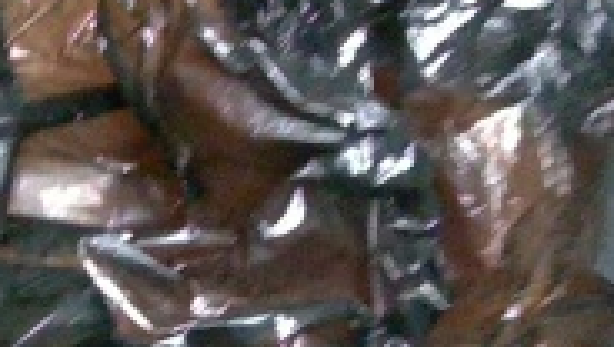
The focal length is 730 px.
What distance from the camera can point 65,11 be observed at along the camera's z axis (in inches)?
8.56

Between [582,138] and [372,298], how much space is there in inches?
3.11

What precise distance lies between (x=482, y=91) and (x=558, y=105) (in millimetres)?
23

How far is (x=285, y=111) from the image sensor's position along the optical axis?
8.22 inches

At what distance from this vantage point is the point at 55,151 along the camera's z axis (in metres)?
0.216

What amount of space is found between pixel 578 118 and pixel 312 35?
8.5cm

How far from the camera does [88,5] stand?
22.0 centimetres

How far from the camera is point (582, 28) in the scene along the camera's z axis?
22.8cm

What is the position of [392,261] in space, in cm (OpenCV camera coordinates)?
(2.4, 2.5, 22.2)

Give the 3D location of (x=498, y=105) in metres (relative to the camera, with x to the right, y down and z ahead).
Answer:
(0.061, -0.022, 0.239)

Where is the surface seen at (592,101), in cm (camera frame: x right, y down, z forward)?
(8.5, -2.2, 22.6)

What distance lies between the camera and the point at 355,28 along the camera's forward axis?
0.787 feet

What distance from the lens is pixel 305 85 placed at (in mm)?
216

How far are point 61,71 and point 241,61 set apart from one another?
5.7 cm

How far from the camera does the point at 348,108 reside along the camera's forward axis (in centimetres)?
21.4

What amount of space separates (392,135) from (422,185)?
0.69 inches

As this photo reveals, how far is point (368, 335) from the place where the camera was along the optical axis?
8.41 inches
